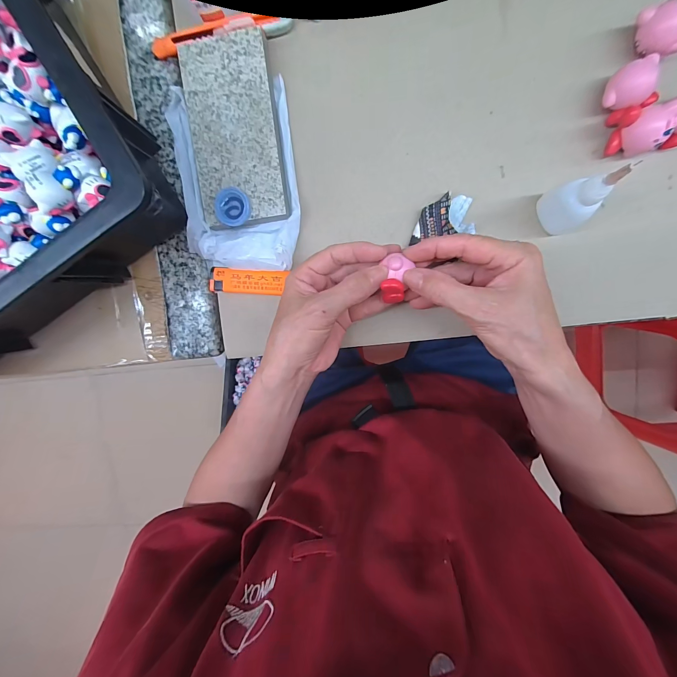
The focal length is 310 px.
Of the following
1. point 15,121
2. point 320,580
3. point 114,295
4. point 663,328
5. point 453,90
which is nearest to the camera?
point 320,580

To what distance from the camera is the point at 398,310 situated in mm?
290

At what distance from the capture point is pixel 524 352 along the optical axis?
205 millimetres

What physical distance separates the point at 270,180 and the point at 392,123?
11.6 centimetres

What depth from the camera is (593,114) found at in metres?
0.249

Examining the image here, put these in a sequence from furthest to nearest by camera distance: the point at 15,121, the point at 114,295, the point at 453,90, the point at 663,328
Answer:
the point at 663,328 → the point at 114,295 → the point at 453,90 → the point at 15,121

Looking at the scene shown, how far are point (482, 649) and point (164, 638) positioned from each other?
17.0cm

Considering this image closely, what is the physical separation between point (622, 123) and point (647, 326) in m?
0.604

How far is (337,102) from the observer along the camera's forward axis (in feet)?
0.890

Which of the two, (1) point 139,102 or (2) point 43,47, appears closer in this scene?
(2) point 43,47

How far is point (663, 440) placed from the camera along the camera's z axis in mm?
659

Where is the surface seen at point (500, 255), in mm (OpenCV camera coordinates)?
(107, -55, 206)

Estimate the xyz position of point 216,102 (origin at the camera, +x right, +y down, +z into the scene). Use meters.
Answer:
(-0.104, -0.201, 0.265)

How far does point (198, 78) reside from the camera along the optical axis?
264 mm

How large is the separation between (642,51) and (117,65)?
0.422 metres

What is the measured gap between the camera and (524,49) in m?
0.248

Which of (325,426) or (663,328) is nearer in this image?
(325,426)

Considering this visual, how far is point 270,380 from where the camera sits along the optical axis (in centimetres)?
24.6

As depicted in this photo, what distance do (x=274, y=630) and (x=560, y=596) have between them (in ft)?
0.485

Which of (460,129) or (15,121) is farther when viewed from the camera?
(460,129)

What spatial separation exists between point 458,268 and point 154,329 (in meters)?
0.284

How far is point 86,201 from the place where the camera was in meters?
0.204

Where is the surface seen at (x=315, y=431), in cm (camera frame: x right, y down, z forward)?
(-2.9, 11.8, 39.4)
